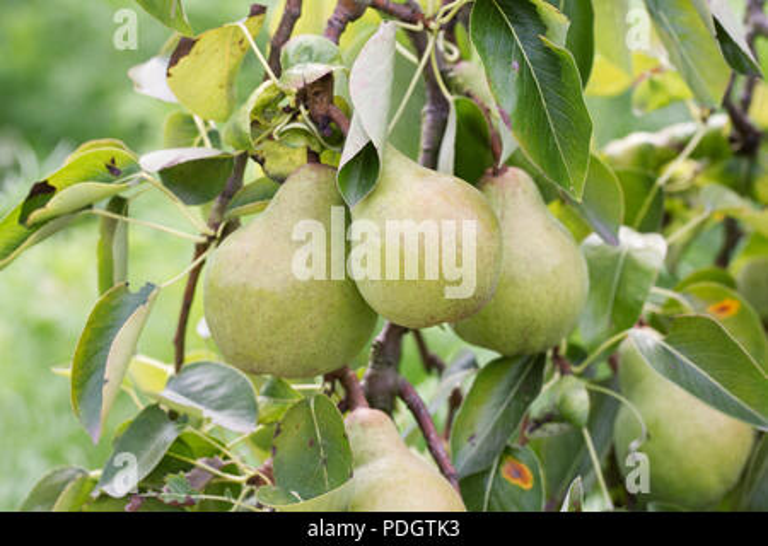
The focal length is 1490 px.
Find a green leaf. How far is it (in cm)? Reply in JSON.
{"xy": [367, 115], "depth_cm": 64.2}
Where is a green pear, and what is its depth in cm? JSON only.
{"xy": [282, 297], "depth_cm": 66.0}
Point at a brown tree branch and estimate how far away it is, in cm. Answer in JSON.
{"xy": [202, 251], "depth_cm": 76.1}
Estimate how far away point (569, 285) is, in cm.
74.8
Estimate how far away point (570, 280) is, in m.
0.75
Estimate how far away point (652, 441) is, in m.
0.86
